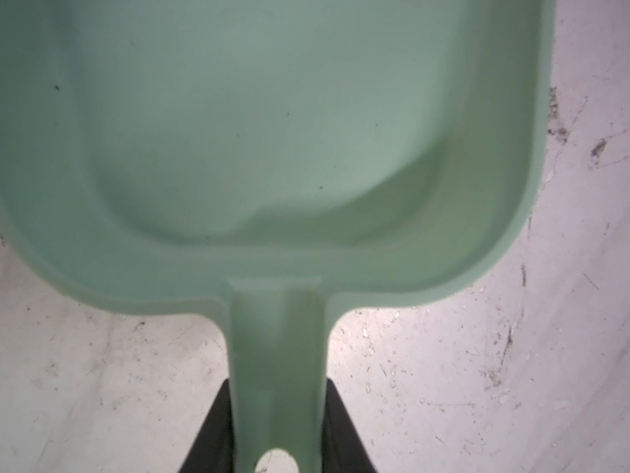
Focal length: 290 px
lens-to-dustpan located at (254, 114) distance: 9.3 centimetres
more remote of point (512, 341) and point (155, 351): point (512, 341)
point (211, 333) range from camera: 13.5 centimetres
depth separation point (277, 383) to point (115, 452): 6.3 centimetres
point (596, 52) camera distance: 14.6 centimetres
